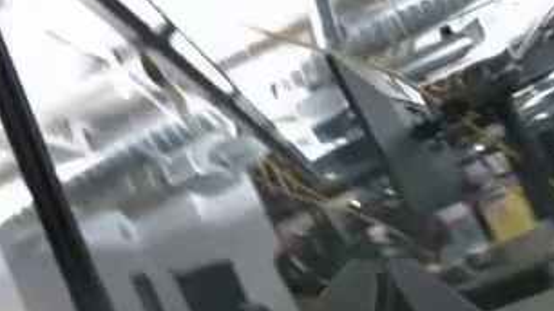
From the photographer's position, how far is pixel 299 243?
473.5cm

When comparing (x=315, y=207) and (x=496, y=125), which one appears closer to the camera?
(x=496, y=125)

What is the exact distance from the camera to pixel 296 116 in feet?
15.796

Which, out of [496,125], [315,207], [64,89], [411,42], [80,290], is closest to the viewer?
[80,290]

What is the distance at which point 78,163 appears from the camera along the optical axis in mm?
4617

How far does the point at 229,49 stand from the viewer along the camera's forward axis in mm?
4252

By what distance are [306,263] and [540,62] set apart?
110.31 inches

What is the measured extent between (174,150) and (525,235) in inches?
146.58

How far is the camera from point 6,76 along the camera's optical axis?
86.4 centimetres

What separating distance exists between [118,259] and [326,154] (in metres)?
1.810

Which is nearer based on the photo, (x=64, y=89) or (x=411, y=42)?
(x=64, y=89)

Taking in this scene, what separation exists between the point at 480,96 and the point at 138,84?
365.2cm

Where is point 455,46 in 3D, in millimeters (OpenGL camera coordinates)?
(1641, 1001, -5310)

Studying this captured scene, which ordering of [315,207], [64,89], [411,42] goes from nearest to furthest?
[64,89] < [315,207] < [411,42]

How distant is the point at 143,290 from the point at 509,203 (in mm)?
3587

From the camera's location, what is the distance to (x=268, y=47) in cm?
464.6

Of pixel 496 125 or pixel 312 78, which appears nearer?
pixel 496 125

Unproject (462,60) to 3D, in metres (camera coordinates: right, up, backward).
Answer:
(1.708, 0.869, -5.300)

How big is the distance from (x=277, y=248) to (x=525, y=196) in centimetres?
344.2

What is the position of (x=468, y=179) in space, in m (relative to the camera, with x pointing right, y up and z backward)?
(0.496, -0.064, -1.482)

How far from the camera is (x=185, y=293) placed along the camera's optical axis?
457.9 centimetres

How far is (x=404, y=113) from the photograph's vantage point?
1.307m

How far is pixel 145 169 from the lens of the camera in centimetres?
470.9
